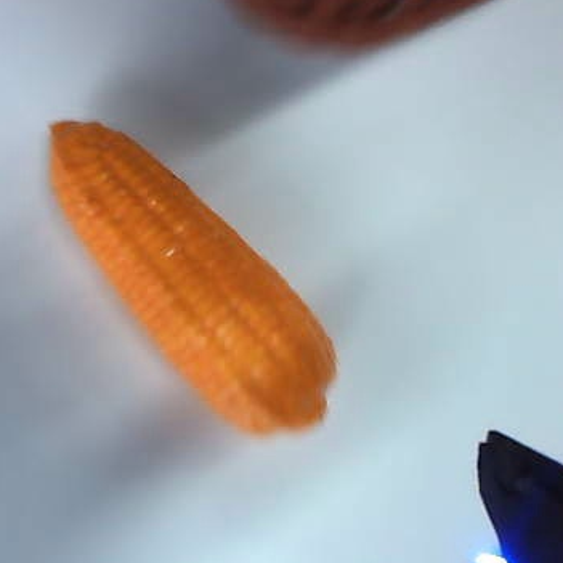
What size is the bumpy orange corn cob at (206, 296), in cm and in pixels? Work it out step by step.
Physical size ≈ 13.5 cm
Endpoints: (54, 125), (317, 421)
Apparent size = √((317 - 54)² + (421 - 125)²) = 396 px
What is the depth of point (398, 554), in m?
0.275
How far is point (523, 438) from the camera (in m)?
0.288
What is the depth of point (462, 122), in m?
0.307
